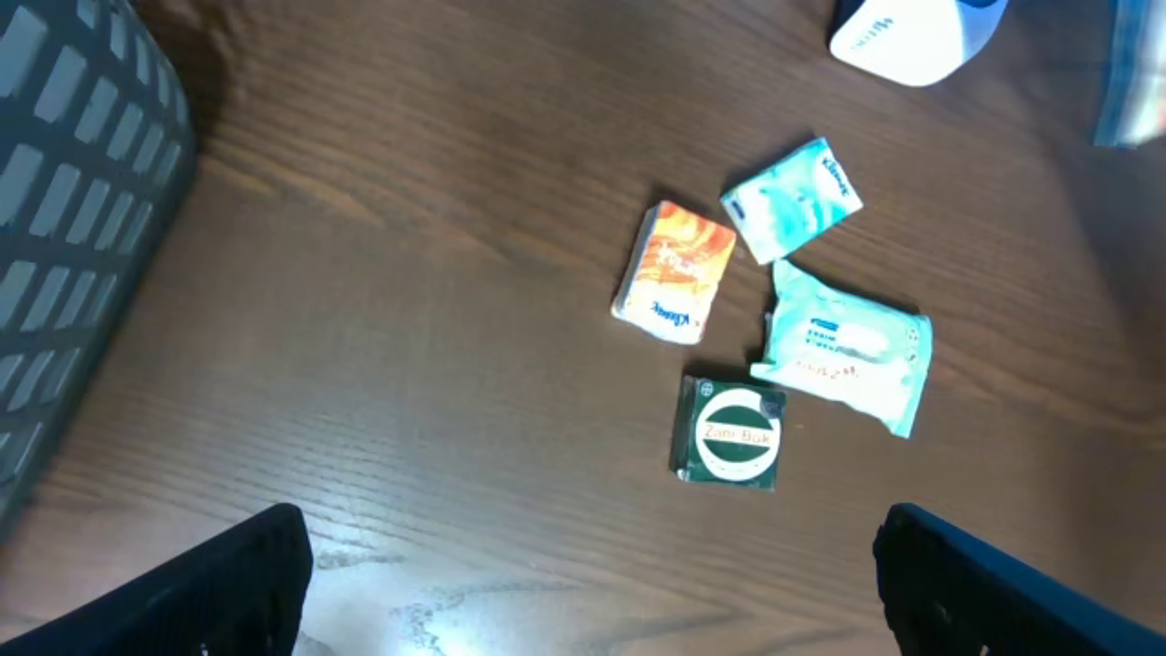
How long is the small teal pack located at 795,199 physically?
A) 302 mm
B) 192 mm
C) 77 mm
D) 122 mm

C

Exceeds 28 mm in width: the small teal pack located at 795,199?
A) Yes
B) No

A

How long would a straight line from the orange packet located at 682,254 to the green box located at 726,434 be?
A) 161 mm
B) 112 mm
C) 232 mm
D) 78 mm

B

